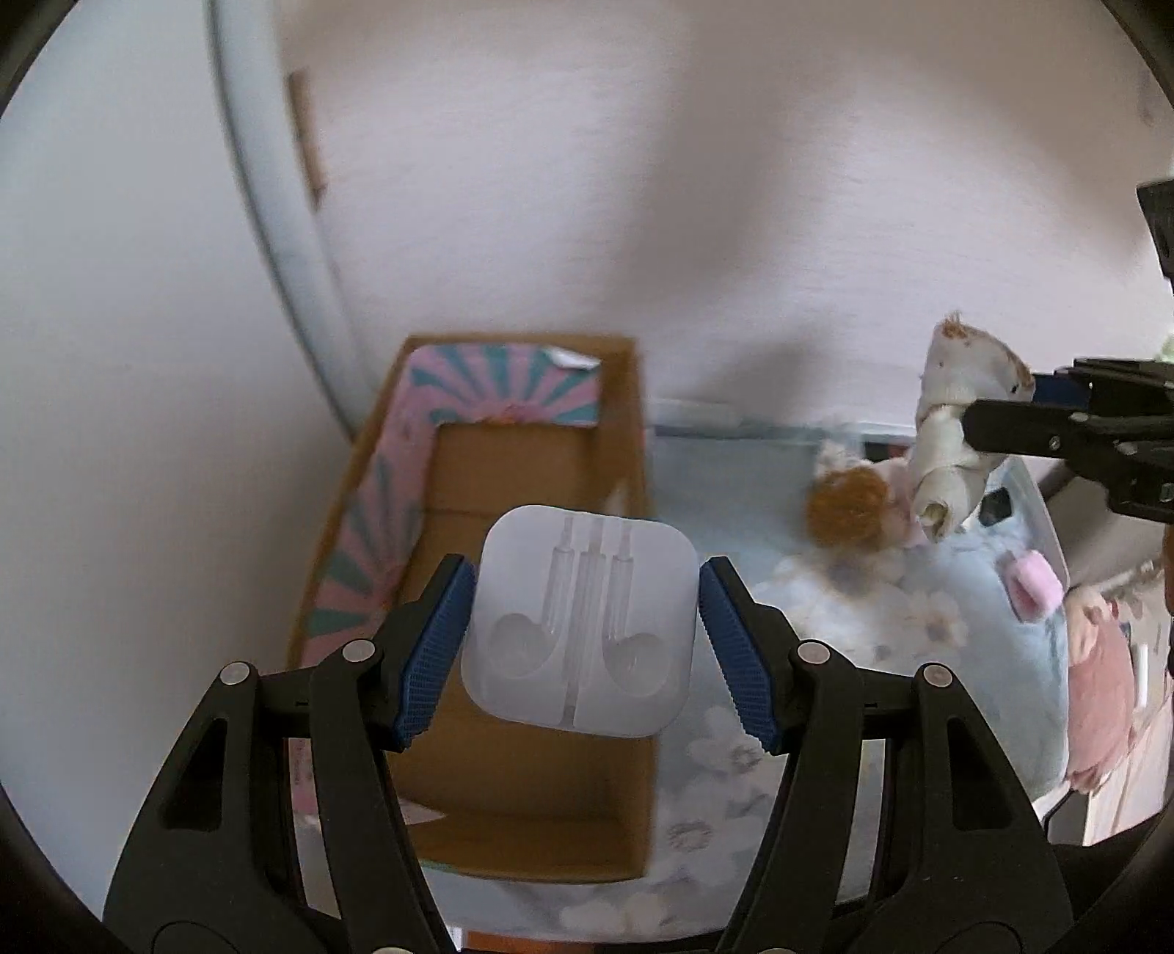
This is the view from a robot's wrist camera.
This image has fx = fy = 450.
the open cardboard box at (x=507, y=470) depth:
38.6 cm
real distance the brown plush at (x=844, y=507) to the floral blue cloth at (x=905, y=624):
13.4 cm
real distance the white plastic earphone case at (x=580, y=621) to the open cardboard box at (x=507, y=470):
28.8 cm
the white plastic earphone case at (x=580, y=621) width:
5.8 cm
